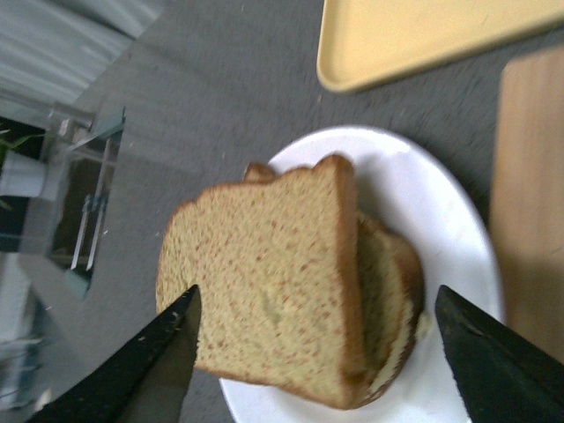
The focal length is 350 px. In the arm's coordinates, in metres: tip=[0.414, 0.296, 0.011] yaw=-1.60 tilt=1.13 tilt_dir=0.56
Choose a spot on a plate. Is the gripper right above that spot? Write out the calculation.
Plate: at (406, 189)
Where the gripper would land: (457, 311)
Error right in the image ≈ -0.005 m
Error up in the image ≈ 0.055 m
Image right, in the arm's axes = (cos(yaw), sin(yaw)) = (cos(-1.60), sin(-1.60)) = (-0.029, -1.000)
Image up, in the arm's axes = (-sin(yaw), cos(yaw)) = (1.000, -0.029)
Move = error right · image right + error up · image up = -0.005 · (-0.029, -1.000) + 0.055 · (1.000, -0.029) = (0.055, 0.003) m
New position = tip + move = (0.414, 0.296) + (0.055, 0.003) = (0.469, 0.299) m
Length of the move = √(0.055² + 0.003²) = 0.055 m
Lined up (within 0.02 m)? 0.055 ≥ 0.02, so no
